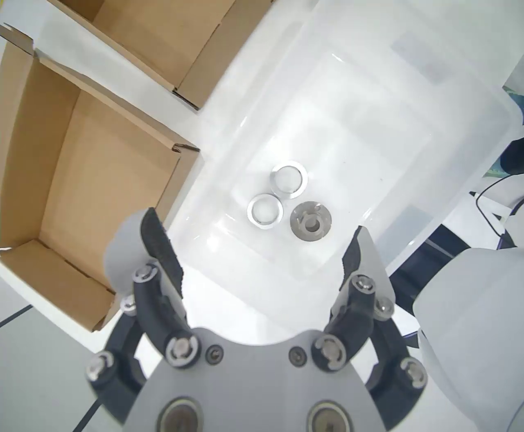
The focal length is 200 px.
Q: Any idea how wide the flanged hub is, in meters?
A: About 0.055 m
